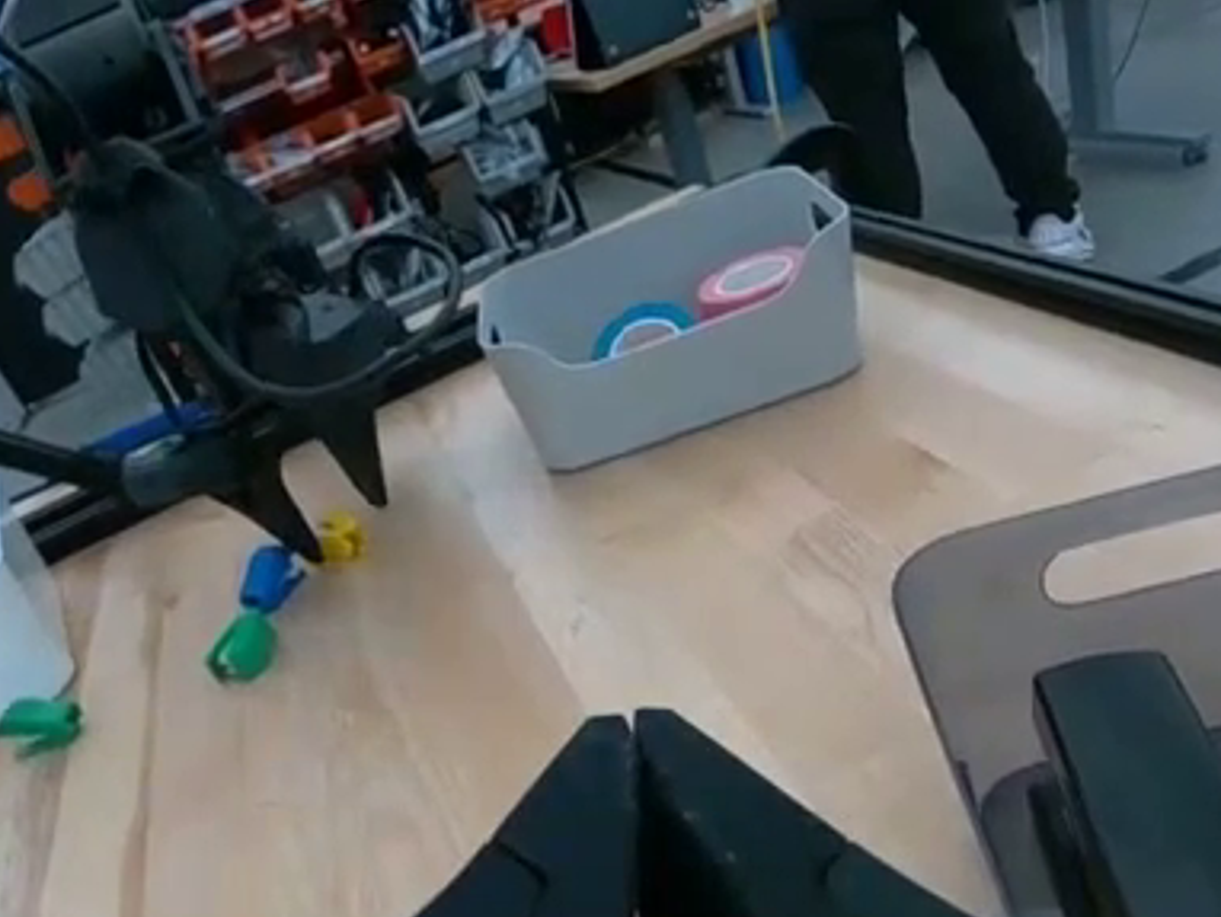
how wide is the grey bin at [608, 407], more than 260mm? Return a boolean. false
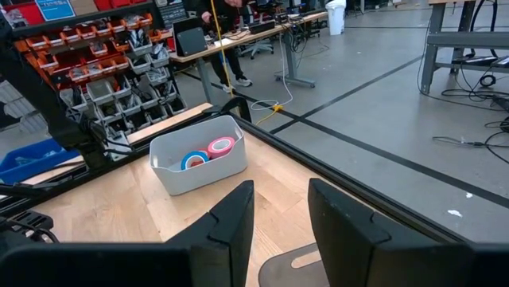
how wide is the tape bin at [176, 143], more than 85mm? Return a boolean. true
